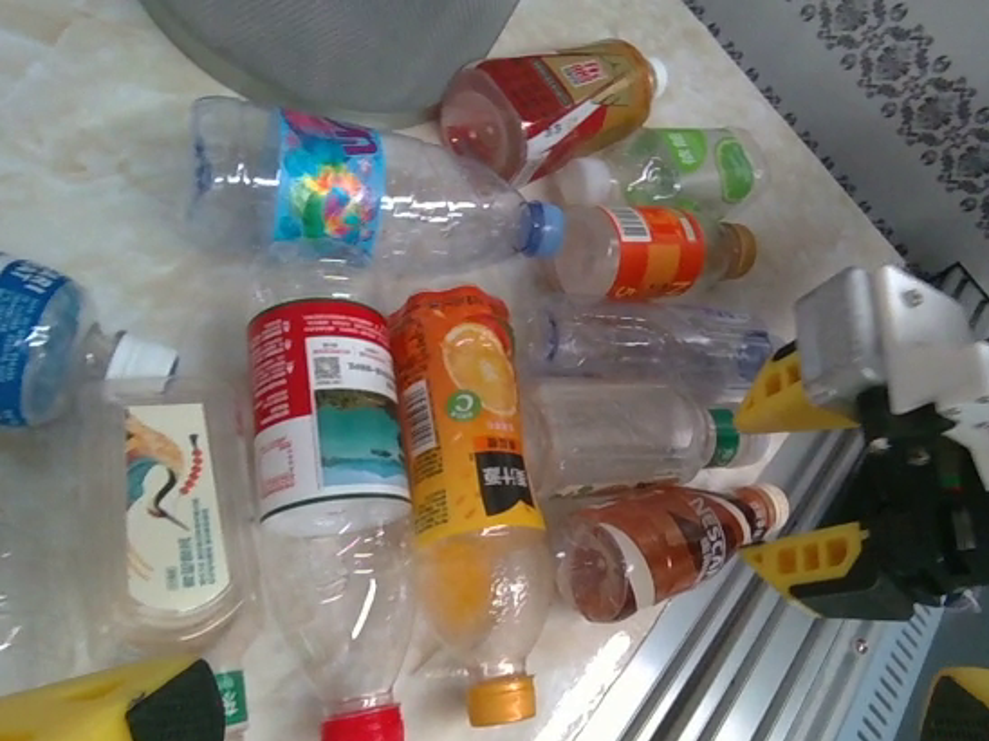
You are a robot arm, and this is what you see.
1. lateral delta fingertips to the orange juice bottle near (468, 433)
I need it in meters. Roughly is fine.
left by 0.05
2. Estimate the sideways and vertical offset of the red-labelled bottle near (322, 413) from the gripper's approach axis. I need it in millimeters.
left by 102 / down by 46
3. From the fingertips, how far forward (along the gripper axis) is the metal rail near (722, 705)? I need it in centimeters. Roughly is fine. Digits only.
23
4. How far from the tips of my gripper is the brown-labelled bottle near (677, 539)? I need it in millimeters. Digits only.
262
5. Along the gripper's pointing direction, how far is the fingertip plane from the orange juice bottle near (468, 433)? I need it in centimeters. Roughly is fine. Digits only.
22
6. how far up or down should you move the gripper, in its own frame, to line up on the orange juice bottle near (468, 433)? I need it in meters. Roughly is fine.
down by 0.07
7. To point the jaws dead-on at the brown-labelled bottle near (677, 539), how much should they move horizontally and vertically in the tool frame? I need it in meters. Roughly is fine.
right by 0.05 / down by 0.13
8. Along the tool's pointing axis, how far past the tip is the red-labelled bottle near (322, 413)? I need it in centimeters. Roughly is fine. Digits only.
19
